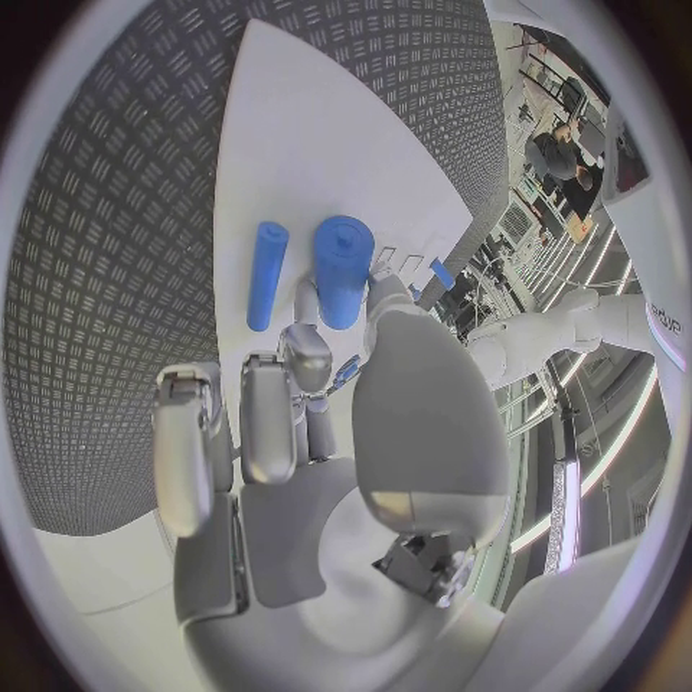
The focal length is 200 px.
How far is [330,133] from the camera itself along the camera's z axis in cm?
6.8

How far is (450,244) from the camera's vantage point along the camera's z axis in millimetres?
281

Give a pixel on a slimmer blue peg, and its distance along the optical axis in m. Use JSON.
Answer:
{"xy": [265, 276], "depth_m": 0.085}

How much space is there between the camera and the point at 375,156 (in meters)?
0.09

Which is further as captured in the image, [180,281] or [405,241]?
[405,241]

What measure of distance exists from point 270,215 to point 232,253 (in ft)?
0.08

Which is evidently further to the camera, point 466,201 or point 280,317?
point 466,201

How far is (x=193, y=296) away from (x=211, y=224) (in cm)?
3.4

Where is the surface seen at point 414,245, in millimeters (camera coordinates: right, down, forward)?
(86, -91, 202)

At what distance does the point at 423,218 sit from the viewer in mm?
171

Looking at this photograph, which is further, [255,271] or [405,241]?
[405,241]

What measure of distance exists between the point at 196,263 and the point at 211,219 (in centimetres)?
1.9

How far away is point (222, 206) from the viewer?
64 mm

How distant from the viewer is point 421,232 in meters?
0.19

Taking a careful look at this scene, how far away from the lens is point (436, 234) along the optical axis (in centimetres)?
21.7

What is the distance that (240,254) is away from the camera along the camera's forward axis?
3.34 inches

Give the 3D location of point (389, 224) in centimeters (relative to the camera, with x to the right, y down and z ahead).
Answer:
(4.2, -8.0, 14.6)

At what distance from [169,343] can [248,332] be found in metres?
0.05
